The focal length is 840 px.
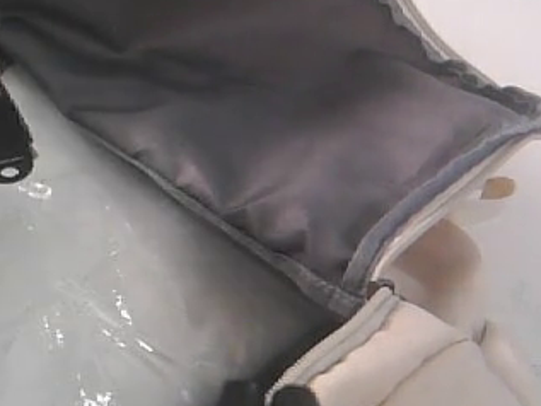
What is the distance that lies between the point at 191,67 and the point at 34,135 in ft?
0.305

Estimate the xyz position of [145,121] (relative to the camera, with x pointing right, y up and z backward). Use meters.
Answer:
(-0.060, 0.039, -0.408)

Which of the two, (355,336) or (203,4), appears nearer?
(355,336)

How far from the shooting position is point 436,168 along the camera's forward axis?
1.241 feet

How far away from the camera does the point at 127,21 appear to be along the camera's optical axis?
0.454 meters

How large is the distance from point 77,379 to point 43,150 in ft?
0.423

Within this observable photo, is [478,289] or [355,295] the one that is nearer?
[355,295]

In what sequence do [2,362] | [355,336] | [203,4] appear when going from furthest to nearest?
[203,4]
[2,362]
[355,336]

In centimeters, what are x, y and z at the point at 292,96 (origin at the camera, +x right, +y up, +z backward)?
(1.2, 5.8, -45.9)

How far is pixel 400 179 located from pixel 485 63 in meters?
0.282

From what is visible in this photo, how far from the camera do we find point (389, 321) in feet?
0.956

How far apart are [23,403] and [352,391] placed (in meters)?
0.150

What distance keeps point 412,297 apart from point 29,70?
22.7 centimetres

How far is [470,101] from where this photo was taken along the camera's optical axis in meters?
0.424

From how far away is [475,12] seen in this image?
0.658m

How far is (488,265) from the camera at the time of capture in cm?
51.1

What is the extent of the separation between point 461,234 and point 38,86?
0.234 meters

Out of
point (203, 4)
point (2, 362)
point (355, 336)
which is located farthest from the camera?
point (203, 4)

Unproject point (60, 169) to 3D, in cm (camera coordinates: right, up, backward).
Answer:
(-10.5, 1.7, -42.3)

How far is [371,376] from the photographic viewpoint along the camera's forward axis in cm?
27.5

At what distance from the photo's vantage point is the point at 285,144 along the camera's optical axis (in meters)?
0.407

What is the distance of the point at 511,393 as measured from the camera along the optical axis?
290 mm
